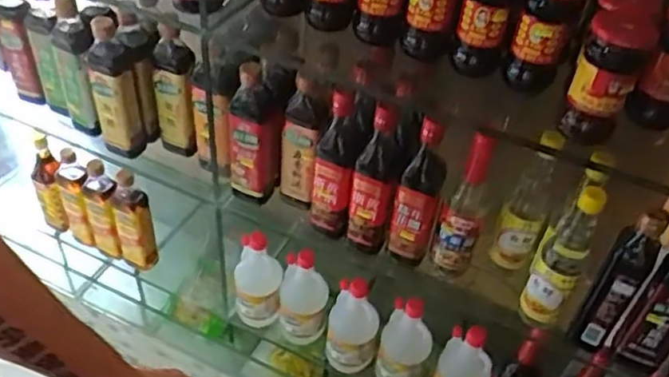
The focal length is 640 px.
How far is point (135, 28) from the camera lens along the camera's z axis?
3.471 ft

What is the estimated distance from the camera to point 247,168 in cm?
101.8

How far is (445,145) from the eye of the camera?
82.5 cm

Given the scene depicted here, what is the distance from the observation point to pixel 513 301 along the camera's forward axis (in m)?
1.36

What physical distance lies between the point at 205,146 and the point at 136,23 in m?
0.22

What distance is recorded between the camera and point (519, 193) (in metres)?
0.94

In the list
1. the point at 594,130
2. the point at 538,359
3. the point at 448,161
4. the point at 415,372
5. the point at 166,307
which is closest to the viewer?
the point at 594,130

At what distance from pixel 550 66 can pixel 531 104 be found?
57mm

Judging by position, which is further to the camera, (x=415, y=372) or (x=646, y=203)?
(x=415, y=372)

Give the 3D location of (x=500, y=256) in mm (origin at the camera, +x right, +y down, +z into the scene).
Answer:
(260, 107, 995)

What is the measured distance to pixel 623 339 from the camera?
0.86m

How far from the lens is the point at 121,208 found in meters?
1.25

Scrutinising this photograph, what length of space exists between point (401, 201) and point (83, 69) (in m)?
0.57

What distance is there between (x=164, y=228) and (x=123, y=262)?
14.99 inches

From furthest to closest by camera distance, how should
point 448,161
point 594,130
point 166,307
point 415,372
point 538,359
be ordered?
point 166,307 → point 415,372 → point 538,359 → point 448,161 → point 594,130

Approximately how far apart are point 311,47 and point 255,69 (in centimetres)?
8.8

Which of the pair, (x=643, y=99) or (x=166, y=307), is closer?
(x=643, y=99)

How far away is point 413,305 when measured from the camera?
1.07 m

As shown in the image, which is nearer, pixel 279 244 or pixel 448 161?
pixel 448 161

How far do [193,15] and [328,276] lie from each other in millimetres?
512

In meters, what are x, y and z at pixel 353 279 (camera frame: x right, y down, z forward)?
(0.033, 0.159, 1.118)

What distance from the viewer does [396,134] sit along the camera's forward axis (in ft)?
2.89

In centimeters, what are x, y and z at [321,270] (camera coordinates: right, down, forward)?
(-2.3, 14.6, 113.7)
